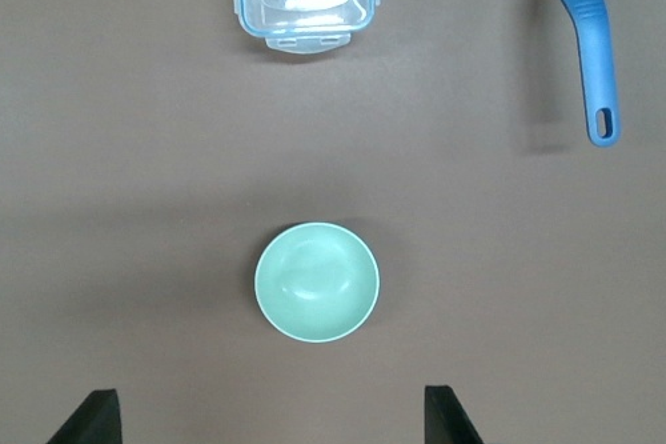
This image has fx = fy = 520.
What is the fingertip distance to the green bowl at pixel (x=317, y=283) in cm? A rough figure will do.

Around 44 cm

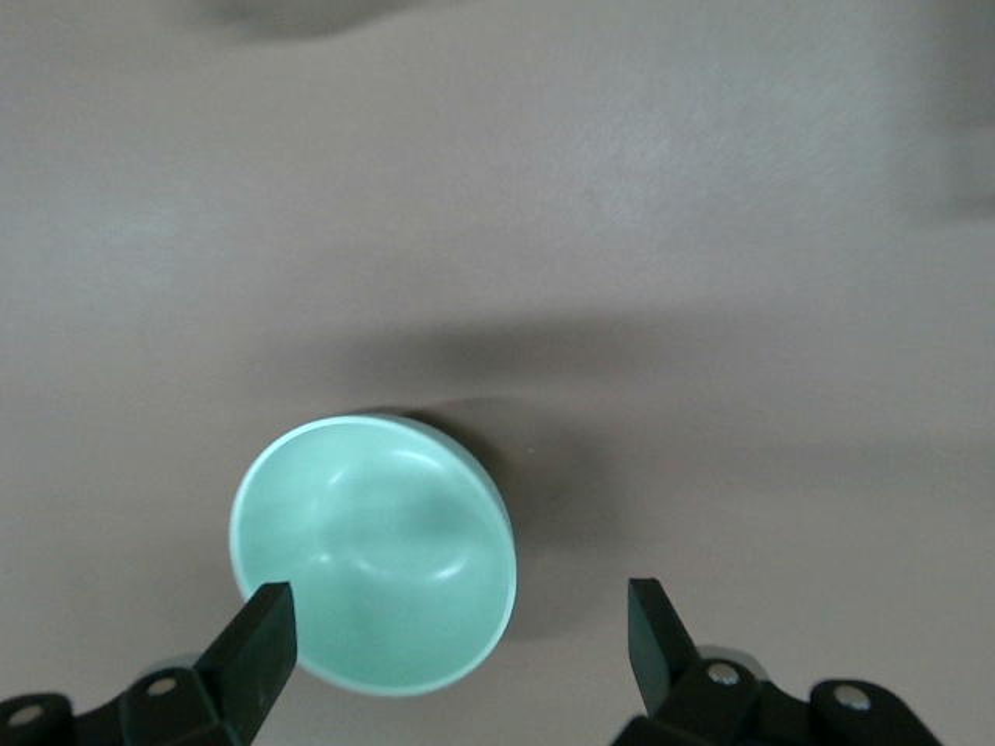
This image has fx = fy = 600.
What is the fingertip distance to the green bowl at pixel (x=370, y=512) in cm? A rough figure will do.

Around 16 cm

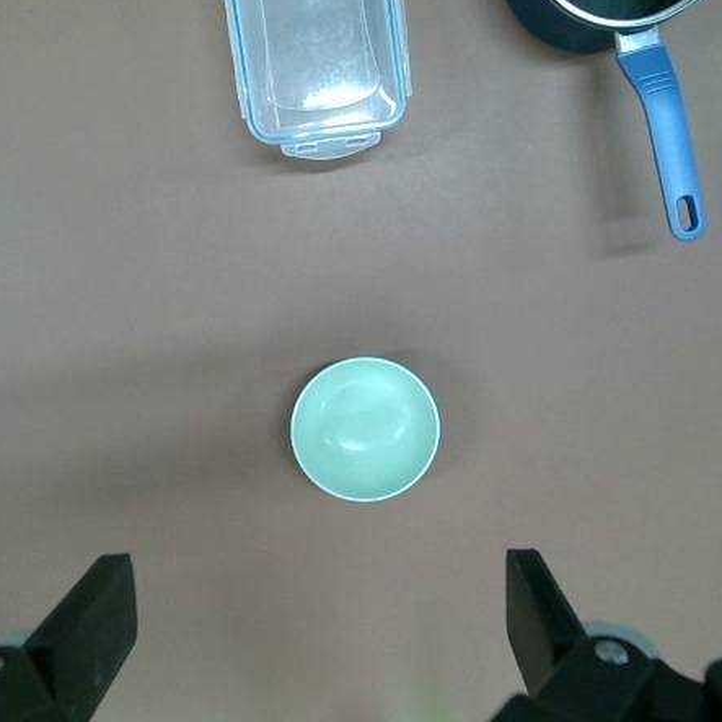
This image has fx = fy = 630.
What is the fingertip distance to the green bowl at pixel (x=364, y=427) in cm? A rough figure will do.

Around 45 cm

